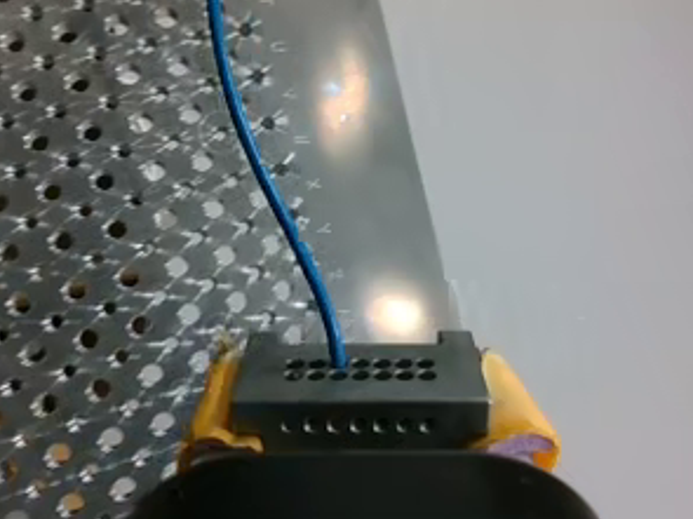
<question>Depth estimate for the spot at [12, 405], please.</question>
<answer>Its depth is about 10.6 in.</answer>
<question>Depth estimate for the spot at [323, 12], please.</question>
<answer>Its depth is about 12.2 in.</answer>
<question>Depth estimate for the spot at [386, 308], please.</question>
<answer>Its depth is about 12.1 in.</answer>
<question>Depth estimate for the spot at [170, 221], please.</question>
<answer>Its depth is about 11.4 in.</answer>
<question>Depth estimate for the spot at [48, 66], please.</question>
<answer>Its depth is about 11.3 in.</answer>
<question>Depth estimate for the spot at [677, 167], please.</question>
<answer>Its depth is about 14.2 in.</answer>
